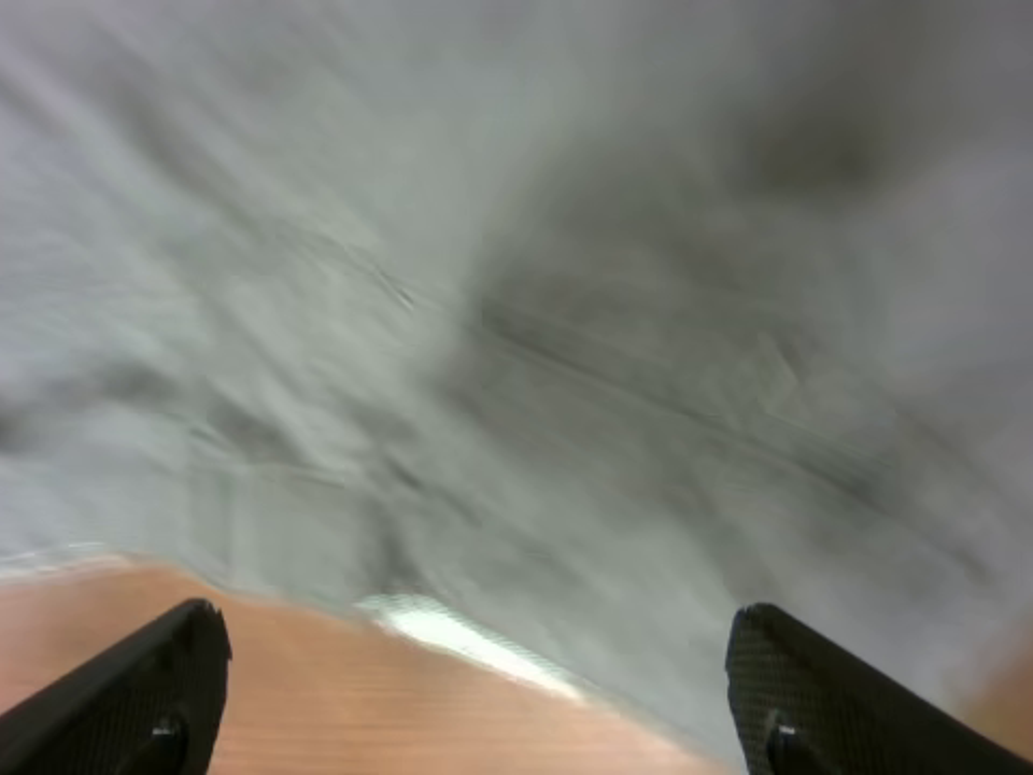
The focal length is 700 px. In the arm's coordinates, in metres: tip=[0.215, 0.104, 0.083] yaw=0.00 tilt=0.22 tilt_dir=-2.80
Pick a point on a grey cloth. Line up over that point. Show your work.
Grey cloth: pixel (599, 319)
Going straight down, the gripper lands at: (555, 350)
Offset right in the picture: about 0.010 m
Offset up in the picture: about 0.009 m
Picture right, in the arm's axes = (cos(yaw), sin(yaw)) = (cos(0.00), sin(0.00)) = (1.000, 0.000)
Picture up, in the arm's axes = (-sin(yaw), cos(yaw)) = (0.000, 1.000)
Move = offset right * picture right + offset up * picture up = 0.010 * (1.000, 0.000) + 0.009 * (0.000, 1.000) = (0.010, 0.009) m
New position = tip + move = (0.215, 0.104) + (0.010, 0.009) = (0.225, 0.113) m
Length of the move = sqrt(0.010^2 + 0.009^2) = 0.013 m
Lined up before moving (within 0.02 m)? 0.013 < 0.02, so yes
